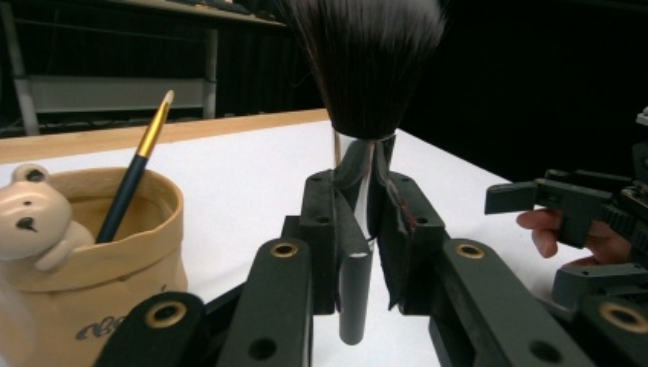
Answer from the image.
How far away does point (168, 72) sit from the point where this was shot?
Approx. 158 centimeters
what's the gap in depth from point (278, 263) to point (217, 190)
Approx. 26 centimeters
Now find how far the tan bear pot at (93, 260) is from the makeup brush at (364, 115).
Approx. 12 centimeters
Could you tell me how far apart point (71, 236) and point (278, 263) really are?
Approx. 11 centimeters
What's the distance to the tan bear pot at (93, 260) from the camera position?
Approx. 13 centimeters
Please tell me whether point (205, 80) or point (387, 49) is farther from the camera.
Point (205, 80)
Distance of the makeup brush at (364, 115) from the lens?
Approx. 8 centimeters
